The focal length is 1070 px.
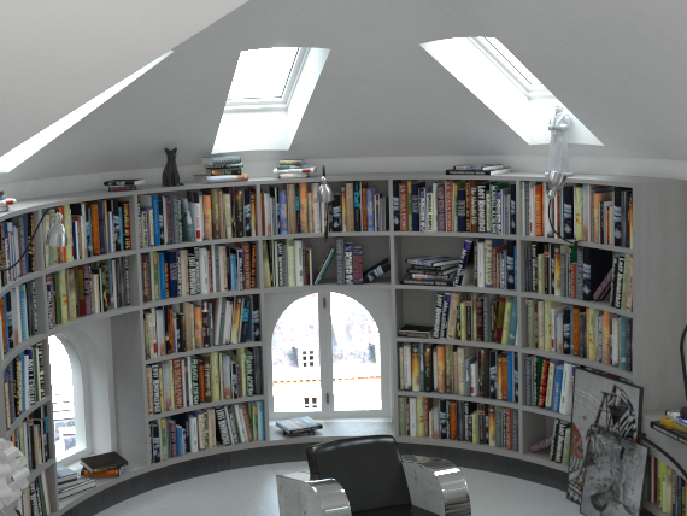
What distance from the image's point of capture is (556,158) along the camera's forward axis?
699cm

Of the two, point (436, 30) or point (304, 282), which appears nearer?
point (436, 30)

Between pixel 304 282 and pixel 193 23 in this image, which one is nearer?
pixel 193 23

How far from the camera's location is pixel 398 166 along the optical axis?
7.84 m

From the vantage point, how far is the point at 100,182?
23.5 ft

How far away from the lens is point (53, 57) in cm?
359

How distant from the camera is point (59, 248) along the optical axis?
21.3 ft

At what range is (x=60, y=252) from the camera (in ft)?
21.3

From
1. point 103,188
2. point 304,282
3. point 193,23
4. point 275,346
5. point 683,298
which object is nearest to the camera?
point 193,23

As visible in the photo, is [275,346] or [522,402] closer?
[522,402]

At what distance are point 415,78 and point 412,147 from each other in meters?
0.91

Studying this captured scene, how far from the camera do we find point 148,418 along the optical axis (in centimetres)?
721

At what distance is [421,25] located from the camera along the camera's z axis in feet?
20.6

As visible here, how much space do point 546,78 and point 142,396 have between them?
3.33 m

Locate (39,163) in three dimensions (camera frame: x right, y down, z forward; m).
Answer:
(-1.88, -0.58, 6.44)

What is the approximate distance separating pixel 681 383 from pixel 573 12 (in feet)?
8.62

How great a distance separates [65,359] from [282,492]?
23.2m

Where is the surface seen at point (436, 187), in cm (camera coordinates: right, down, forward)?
(64, -49, 747)

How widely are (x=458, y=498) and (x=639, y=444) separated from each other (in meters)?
1.38

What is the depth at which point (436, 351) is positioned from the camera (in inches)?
302

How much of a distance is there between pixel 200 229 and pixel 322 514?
2.60 m

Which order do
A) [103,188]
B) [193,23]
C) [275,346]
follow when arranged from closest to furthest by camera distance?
[193,23], [103,188], [275,346]

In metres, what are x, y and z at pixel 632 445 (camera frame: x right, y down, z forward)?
(1.68, 1.09, 6.51)
